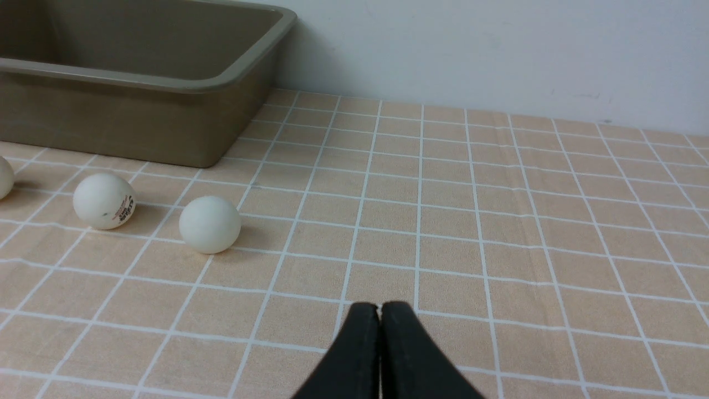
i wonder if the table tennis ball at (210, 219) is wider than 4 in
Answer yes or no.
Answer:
no
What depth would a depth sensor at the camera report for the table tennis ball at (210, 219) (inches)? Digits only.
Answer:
13.0
